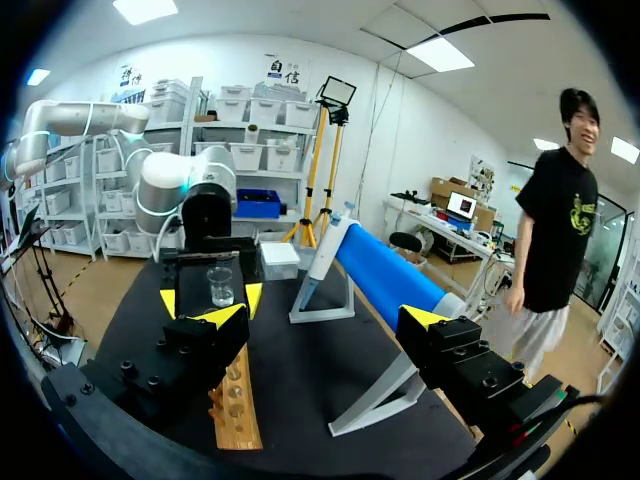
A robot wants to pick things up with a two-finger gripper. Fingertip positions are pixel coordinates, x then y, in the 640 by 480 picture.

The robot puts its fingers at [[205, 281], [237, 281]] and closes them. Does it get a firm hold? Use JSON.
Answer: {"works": true}

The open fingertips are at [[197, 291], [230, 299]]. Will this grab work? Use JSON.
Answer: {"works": false, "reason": "slips"}

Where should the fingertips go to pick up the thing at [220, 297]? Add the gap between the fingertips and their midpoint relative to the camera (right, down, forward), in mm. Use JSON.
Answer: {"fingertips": [[204, 285], [236, 282]], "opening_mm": 82, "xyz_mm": [-255, 122, 464]}

